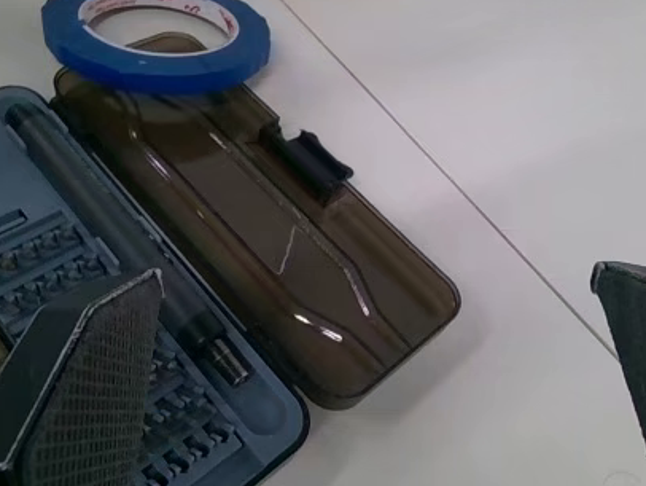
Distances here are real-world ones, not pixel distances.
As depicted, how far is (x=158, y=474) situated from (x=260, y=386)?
47 millimetres

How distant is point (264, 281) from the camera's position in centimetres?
26.1

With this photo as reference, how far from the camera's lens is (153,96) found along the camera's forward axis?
0.30 m

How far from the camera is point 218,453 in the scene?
205mm

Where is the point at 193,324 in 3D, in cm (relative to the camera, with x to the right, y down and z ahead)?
(-4.8, 3.0, 22.7)

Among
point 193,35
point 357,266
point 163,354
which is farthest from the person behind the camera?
point 193,35

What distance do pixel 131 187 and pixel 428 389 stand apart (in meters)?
0.15

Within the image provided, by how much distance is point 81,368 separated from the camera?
0.07 meters

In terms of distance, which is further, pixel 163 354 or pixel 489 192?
pixel 489 192

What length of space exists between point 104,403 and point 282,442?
0.481 ft

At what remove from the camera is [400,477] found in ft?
0.74

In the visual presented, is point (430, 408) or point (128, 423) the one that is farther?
point (430, 408)

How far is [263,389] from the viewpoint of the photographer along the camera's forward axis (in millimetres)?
223

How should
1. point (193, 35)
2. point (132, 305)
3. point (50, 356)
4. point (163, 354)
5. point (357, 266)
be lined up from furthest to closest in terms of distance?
point (193, 35) → point (357, 266) → point (163, 354) → point (132, 305) → point (50, 356)

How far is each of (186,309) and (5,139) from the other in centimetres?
11.0

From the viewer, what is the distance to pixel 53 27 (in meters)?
0.29

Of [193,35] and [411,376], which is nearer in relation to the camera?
[411,376]

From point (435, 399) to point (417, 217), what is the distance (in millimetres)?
97

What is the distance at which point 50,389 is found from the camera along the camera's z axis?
0.205 ft

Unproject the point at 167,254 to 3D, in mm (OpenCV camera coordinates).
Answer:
(-61, 4, 243)

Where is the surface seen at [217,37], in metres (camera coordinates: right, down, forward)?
(-0.061, -0.118, 0.360)

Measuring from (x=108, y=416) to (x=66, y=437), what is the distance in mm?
12

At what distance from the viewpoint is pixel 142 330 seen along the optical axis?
0.09 metres
